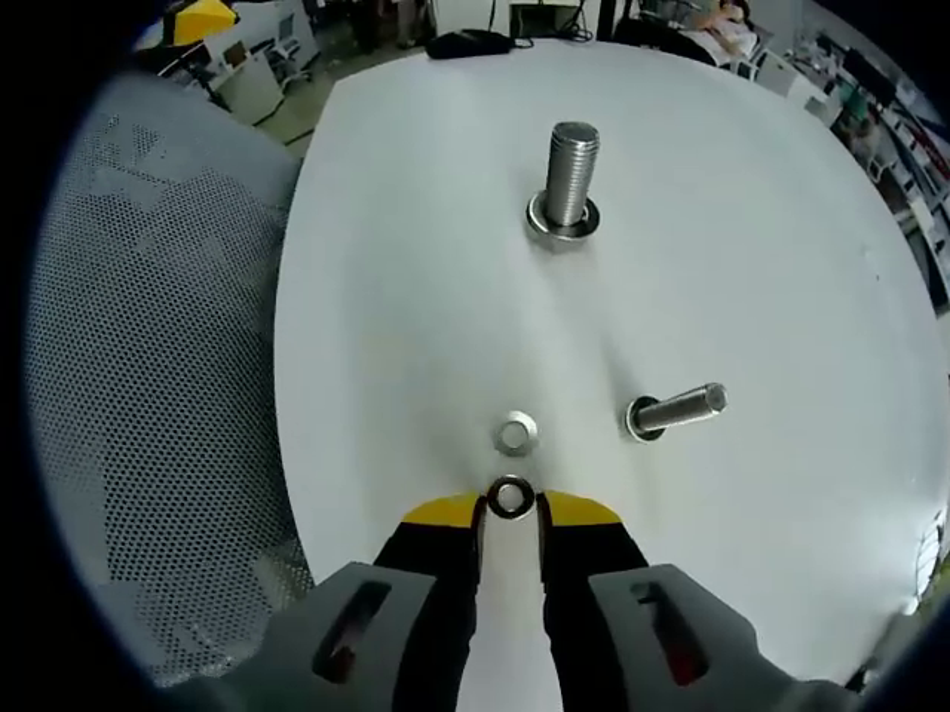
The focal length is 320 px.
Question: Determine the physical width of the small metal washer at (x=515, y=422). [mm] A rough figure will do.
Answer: 17 millimetres.

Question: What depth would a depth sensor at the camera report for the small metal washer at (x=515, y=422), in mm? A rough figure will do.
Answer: 131 millimetres.

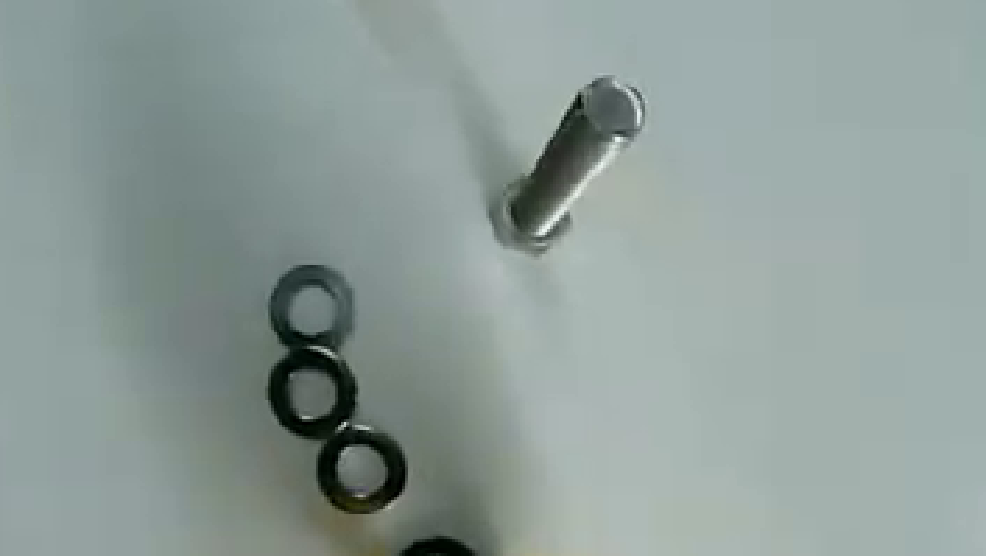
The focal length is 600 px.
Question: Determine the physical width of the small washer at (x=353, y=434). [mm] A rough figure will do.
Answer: 20 millimetres.

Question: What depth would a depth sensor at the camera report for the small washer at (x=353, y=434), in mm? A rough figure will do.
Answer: 123 millimetres.

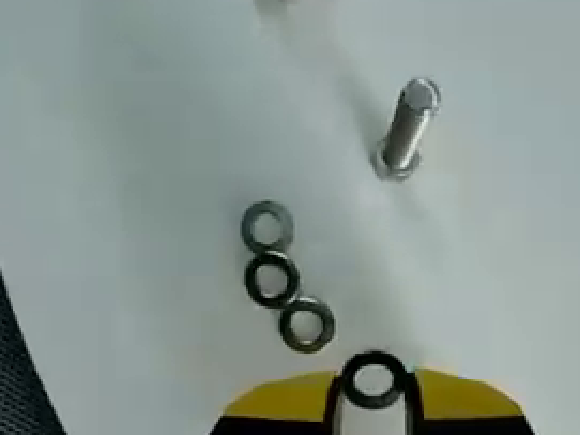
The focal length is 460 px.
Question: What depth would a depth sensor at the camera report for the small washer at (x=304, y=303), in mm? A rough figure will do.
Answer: 150 millimetres.

